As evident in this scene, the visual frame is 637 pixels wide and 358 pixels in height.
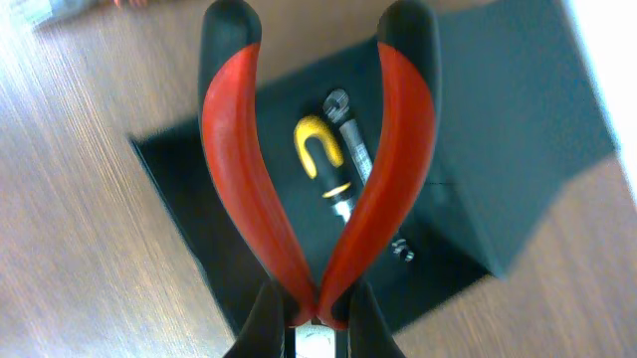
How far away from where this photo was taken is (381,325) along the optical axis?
66 millimetres

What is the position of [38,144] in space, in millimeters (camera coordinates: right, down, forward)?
(-222, -27, 256)

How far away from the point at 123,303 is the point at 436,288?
254mm

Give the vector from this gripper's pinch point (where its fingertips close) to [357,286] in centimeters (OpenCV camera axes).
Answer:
(1.1, -0.6, -1.1)

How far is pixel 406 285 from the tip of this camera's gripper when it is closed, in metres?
0.207

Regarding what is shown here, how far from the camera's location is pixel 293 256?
8.1cm

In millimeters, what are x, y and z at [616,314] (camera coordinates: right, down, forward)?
(326, 149, 348)

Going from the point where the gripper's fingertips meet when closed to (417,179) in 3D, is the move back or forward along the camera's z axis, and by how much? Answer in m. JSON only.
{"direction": "back", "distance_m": 0.023}

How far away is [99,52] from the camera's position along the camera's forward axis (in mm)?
264

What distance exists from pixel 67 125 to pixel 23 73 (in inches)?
2.03

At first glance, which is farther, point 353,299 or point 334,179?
point 334,179

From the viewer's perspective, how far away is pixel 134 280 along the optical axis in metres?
0.268

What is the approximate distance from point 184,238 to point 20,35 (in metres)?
0.223

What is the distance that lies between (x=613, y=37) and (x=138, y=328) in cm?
52.5

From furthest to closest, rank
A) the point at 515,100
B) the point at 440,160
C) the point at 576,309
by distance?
the point at 576,309 → the point at 515,100 → the point at 440,160

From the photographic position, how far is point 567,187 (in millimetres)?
340

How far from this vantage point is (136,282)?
26.8 cm

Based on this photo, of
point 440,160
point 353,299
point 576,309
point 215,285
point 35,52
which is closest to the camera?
point 353,299

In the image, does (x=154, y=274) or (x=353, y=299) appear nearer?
(x=353, y=299)

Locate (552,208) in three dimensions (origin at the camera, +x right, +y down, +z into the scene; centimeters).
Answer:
(24.9, 3.2, 33.6)

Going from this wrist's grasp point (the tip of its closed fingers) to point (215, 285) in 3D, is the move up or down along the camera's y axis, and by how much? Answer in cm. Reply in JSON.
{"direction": "down", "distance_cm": 3.2}

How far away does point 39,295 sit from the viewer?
10.06 inches

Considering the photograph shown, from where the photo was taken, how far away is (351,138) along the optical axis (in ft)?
0.944

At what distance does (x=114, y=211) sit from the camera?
0.265 m

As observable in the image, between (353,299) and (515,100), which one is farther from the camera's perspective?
(515,100)

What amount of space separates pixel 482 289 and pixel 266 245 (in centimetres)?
31.7

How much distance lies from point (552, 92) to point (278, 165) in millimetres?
299
